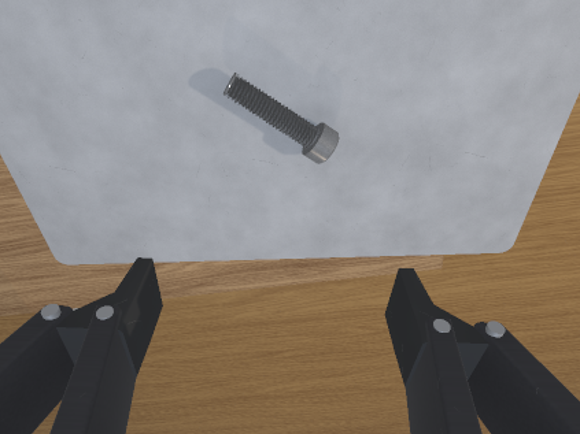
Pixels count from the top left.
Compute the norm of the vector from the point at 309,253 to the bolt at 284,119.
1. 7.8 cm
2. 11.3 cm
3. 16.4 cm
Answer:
3
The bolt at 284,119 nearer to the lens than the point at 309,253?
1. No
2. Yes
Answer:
2
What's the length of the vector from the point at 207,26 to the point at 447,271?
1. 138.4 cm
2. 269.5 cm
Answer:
1
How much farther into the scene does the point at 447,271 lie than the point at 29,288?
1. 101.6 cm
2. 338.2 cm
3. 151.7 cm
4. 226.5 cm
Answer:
1
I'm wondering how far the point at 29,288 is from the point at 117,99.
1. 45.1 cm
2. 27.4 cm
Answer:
2
